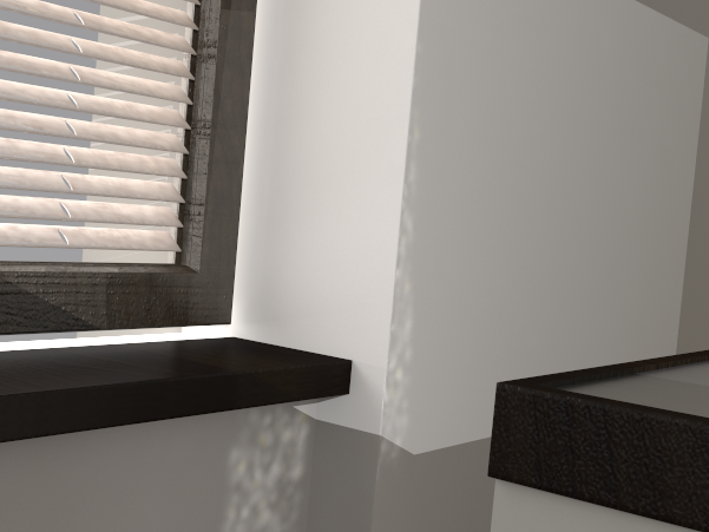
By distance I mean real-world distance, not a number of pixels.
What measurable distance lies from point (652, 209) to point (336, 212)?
2.94 ft

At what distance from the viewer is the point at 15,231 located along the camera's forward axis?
4.20 feet

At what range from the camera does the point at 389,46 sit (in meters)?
1.42

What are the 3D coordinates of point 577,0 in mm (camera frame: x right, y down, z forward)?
(367, -438, 1755)

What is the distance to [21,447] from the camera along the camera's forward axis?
3.55 ft

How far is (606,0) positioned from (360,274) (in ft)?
2.47

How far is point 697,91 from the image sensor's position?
224cm

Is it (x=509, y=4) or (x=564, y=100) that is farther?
(x=564, y=100)

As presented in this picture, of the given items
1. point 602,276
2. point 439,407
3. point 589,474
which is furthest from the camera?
point 602,276

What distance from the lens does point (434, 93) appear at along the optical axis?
144 centimetres

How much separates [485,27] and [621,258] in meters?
0.66

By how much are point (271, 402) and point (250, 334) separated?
0.85 feet

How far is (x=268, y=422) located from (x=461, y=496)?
0.38 metres

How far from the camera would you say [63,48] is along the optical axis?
1.29m

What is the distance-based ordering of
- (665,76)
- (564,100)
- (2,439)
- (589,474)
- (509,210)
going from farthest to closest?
(665,76), (564,100), (509,210), (2,439), (589,474)

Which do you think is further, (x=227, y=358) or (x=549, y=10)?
(x=549, y=10)

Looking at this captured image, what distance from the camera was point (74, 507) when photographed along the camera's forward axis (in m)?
1.15

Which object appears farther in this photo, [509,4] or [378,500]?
[509,4]

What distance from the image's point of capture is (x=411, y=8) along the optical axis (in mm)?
1397

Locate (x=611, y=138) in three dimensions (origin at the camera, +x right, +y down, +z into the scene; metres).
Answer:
(0.46, -0.23, 1.92)

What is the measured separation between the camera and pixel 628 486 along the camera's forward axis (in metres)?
0.54

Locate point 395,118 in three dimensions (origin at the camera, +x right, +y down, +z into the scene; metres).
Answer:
(0.05, -0.20, 1.41)

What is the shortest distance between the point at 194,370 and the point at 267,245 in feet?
1.15
